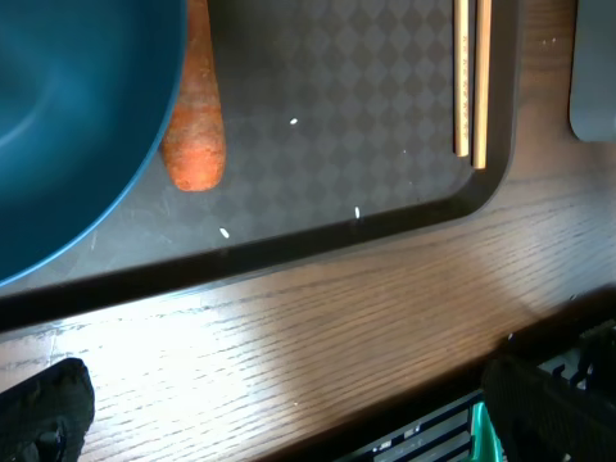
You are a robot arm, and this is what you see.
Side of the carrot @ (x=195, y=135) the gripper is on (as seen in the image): right
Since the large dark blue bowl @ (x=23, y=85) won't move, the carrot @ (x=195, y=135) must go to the left in the image to meet it.
